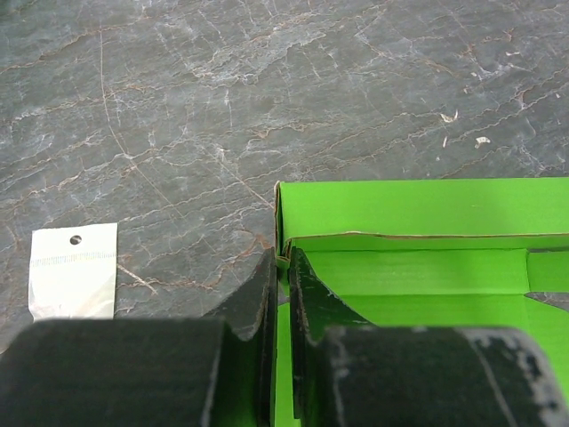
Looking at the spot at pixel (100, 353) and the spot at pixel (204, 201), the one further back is the spot at pixel (204, 201).
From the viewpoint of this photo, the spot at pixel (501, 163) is twenty-one centimetres away.
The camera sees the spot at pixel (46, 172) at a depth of twenty-one centimetres.
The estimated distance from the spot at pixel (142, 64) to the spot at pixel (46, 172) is ten centimetres.
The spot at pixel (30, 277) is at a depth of nineteen centimetres.
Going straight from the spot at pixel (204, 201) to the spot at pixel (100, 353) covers eighteen centimetres.
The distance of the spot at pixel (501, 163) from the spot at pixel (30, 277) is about twenty-eight centimetres.
